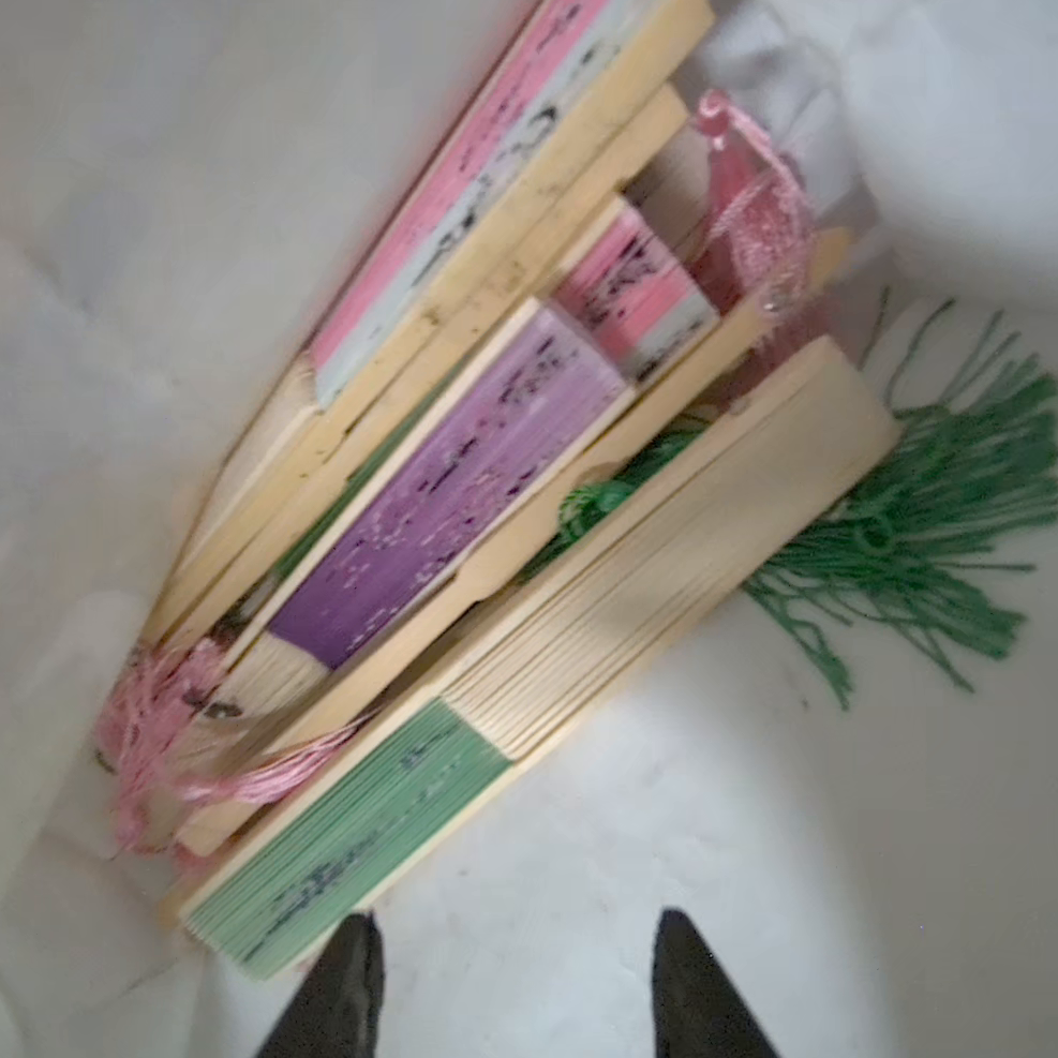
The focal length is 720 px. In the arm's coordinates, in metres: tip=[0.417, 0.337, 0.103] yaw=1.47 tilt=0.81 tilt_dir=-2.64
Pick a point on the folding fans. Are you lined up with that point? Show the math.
Folding fans: pixel (523, 495)
Going straight down, the gripper lands at: (724, 844)
Gap right in the picture ≈ -0.027 m
Gap up in the picture ≈ 0.073 m
Picture right, in the arm's axes = (cos(yaw), sin(yaw)) = (cos(1.47), sin(1.47)) = (0.101, 0.995)
Picture up, in the arm's axes = (-sin(yaw), cos(yaw)) = (-0.995, 0.101)
Move = gap right * picture right + gap up * picture up = -0.027 * (0.101, 0.995) + 0.073 * (-0.995, 0.101) = (-0.075, -0.019) m
New position = tip + move = (0.417, 0.337) + (-0.075, -0.019) = (0.342, 0.318) m
Distance to move = sqrt((-0.075)^2 + (-0.019)^2) = 0.077 m
Lined up (within 0.02 m)? 0.077 >= 0.02, so no
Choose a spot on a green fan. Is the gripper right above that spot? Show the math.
Green fan: pixel (343, 843)
Going straight down, the gripper lands at: (724, 844)
Gap right in the picture ≈ -0.105 m
Gap up in the picture ≈ -0.008 m
Picture right, in the arm's axes = (cos(yaw), sin(yaw)) = (cos(1.47), sin(1.47)) = (0.101, 0.995)
Picture up, in the arm's axes = (-sin(yaw), cos(yaw)) = (-0.995, 0.101)
Move = gap right * picture right + gap up * picture up = -0.105 * (0.101, 0.995) + (-0.008) * (-0.995, 0.101) = (-0.003, -0.105) m
New position = tip + move = (0.417, 0.337) + (-0.003, -0.105) = (0.414, 0.232) m
Distance to move = sqrt((-0.003)^2 + (-0.105)^2) = 0.105 m
Lined up (within 0.02 m)? 0.105 >= 0.02, so no
